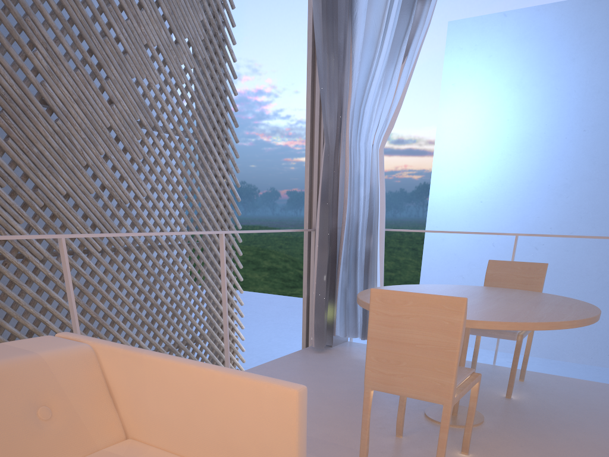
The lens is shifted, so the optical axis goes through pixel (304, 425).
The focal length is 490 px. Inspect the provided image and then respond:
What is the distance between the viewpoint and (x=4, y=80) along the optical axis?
2.40 metres

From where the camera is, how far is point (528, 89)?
6510 mm

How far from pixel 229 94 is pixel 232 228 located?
3.25ft

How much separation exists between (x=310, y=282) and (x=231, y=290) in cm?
251

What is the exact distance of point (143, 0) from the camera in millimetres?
3015

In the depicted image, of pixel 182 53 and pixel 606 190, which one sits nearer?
pixel 182 53

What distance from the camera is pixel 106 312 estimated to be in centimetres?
323

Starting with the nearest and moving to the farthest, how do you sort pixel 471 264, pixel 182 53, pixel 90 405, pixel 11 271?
pixel 90 405
pixel 182 53
pixel 11 271
pixel 471 264

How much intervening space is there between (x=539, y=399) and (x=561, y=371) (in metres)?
6.01

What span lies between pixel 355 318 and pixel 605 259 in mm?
6249

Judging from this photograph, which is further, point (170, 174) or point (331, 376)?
point (170, 174)

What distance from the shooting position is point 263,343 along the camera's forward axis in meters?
8.01

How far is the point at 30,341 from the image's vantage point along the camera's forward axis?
766 mm

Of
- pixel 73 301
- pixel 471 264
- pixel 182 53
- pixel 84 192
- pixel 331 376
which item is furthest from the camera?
pixel 471 264

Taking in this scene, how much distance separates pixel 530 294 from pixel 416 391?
68cm

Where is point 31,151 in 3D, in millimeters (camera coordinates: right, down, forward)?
(-1451, -1454, 2598)

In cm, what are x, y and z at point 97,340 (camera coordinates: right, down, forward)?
(-33, -14, 78)

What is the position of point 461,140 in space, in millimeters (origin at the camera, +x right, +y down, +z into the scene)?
(2283, -4144, 7128)

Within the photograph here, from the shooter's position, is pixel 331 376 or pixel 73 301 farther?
pixel 331 376

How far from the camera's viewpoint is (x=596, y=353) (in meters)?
7.07

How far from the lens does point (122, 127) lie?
306cm

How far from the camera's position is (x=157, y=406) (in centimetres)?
73

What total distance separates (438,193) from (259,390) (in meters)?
8.04
